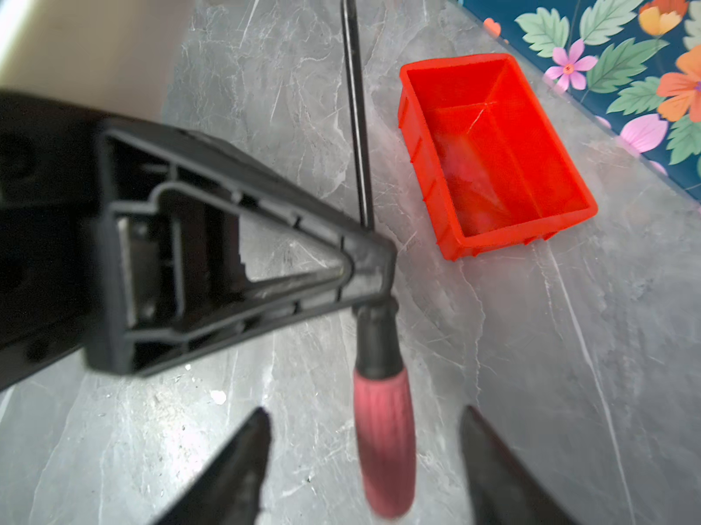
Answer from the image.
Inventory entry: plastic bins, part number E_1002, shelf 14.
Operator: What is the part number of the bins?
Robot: The part number is E_1002.
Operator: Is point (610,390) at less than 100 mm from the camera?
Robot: No
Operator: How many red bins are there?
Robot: There is one red bin.
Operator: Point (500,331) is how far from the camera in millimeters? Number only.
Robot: 278
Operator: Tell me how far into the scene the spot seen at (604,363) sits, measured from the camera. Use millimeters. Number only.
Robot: 274
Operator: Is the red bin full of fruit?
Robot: No, the red bin is empty.
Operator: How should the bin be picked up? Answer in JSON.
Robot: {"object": "red bin", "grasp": "pinch one side wall at the rim", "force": "gentle", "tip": "keep it level while lifting"}
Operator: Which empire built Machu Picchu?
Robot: The Inca Empire built Machu Picchu.
